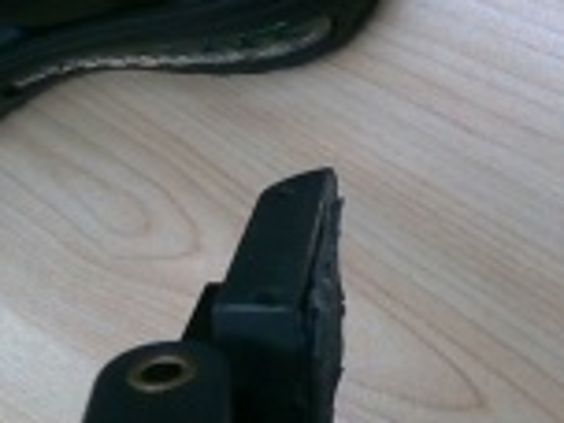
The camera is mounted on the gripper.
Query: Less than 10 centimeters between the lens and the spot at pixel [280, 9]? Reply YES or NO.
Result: NO
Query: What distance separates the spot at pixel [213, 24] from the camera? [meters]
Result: 0.180 meters
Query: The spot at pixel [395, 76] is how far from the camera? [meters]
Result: 0.195 meters
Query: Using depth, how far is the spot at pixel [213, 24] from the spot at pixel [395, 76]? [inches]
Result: 1.8 inches
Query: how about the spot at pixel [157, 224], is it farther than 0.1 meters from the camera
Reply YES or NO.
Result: YES
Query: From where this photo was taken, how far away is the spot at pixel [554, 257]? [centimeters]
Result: 17.9 centimeters
